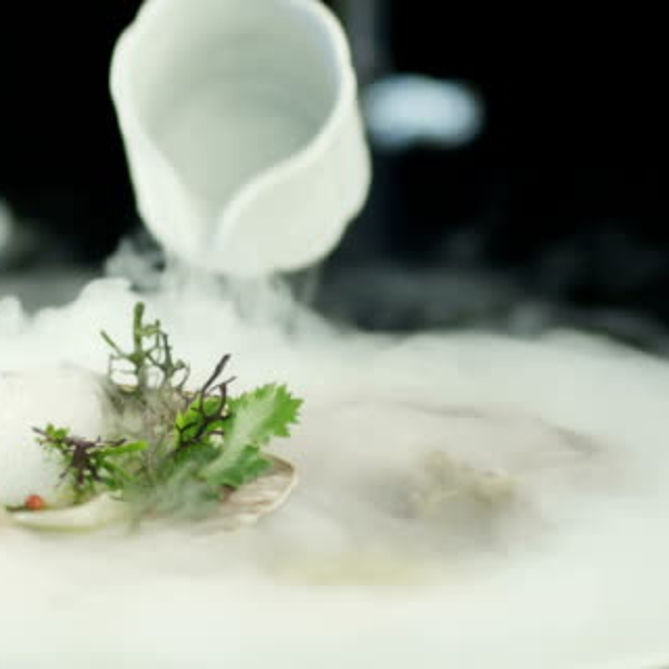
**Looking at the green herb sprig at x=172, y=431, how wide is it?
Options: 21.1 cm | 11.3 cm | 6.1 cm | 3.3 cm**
6.1 cm

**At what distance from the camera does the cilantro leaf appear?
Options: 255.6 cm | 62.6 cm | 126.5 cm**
62.6 cm

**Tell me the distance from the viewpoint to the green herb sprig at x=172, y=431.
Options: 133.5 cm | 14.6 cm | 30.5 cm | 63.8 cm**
63.8 cm

